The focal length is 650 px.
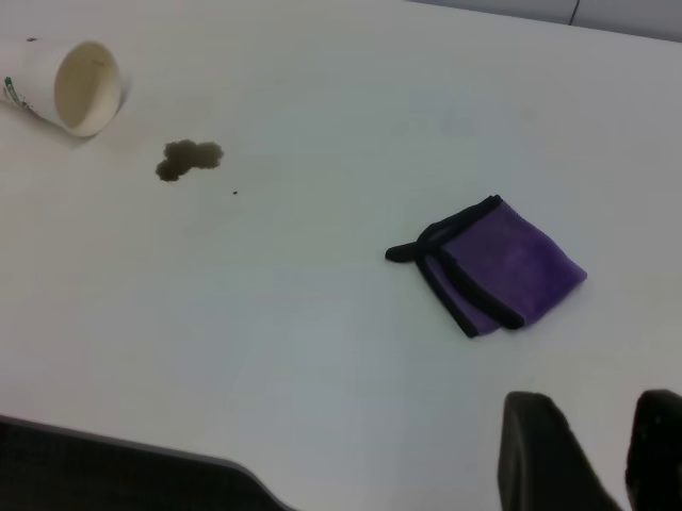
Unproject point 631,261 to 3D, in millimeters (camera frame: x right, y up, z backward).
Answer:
(256, 0, -565)

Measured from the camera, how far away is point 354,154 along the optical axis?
2.055 feet

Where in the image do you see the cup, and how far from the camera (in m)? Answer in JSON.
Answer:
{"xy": [66, 81], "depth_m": 0.605}

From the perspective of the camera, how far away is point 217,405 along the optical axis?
0.49m

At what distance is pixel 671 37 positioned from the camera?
749 mm

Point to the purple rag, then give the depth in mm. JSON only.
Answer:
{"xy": [501, 264], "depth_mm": 549}

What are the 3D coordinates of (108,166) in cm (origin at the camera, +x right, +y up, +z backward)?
(-21.3, 8.9, -61.3)

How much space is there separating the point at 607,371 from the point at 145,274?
1.252 feet

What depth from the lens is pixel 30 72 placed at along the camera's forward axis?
0.59 metres

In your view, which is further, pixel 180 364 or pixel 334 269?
pixel 334 269

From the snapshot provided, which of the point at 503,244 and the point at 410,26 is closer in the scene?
the point at 503,244

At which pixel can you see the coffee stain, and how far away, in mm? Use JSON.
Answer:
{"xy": [188, 159], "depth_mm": 620}

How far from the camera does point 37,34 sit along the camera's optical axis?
0.71 m

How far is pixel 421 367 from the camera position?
506 mm

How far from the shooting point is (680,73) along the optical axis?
2.293 ft

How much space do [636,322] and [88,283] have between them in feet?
1.48

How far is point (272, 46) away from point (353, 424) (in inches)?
16.98

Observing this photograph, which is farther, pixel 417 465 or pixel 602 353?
pixel 602 353

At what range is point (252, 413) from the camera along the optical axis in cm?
48.4

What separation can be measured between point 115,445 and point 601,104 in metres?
0.56
